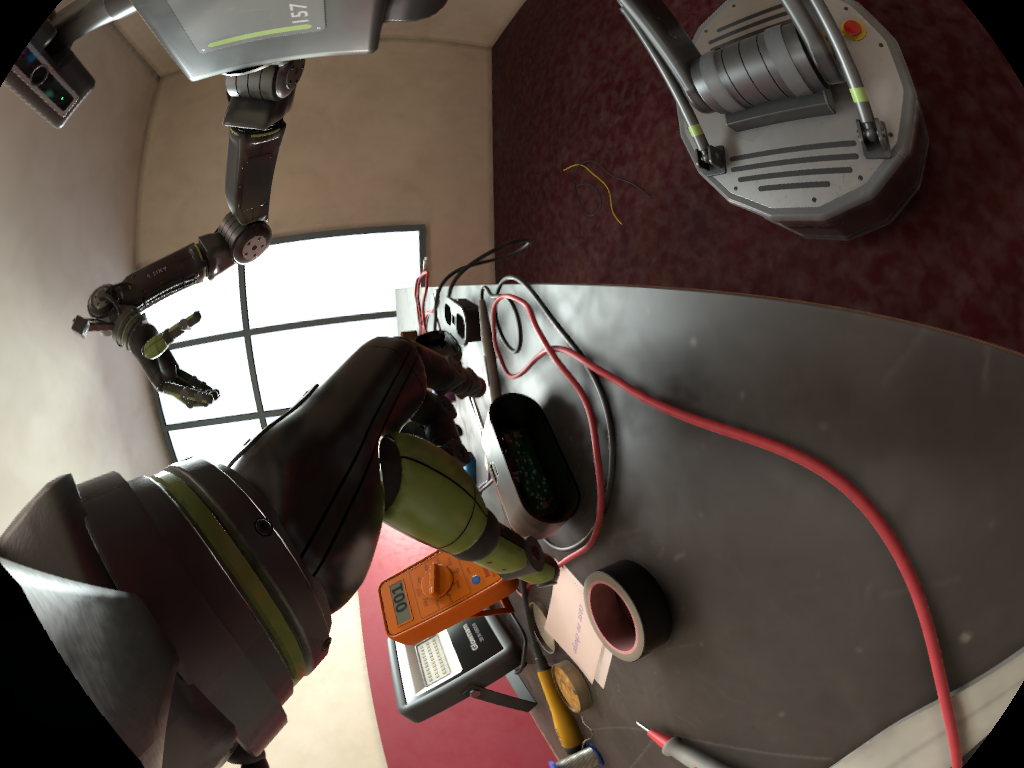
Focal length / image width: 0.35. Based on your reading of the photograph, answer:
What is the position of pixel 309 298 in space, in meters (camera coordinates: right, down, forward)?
(-1.263, -0.533, 1.936)

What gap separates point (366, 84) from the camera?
65.21 inches

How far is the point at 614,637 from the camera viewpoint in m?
0.14

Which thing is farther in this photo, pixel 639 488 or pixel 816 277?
pixel 816 277

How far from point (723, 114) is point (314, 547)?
808 mm

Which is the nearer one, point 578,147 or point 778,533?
point 778,533

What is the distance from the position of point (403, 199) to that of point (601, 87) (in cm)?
143.2

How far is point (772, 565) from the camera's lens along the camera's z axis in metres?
0.07

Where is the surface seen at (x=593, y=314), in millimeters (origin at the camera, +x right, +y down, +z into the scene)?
(35, -30, 149)

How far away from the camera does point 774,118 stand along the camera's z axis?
353mm

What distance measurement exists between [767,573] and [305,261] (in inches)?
94.01

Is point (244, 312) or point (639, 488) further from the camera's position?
point (244, 312)

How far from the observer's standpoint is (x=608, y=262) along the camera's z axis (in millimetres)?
1260

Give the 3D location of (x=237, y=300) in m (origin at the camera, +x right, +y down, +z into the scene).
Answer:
(-1.727, -0.525, 1.739)

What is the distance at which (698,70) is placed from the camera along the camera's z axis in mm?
370

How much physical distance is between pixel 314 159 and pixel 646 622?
2556mm

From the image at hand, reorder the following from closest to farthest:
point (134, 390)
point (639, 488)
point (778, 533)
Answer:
point (778, 533) < point (639, 488) < point (134, 390)

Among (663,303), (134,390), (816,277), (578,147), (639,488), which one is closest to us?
(663,303)

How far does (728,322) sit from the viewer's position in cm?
8.7

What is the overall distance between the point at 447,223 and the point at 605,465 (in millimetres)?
2335

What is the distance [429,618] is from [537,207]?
1.83 meters

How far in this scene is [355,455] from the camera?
80mm

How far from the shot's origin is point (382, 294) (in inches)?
83.32
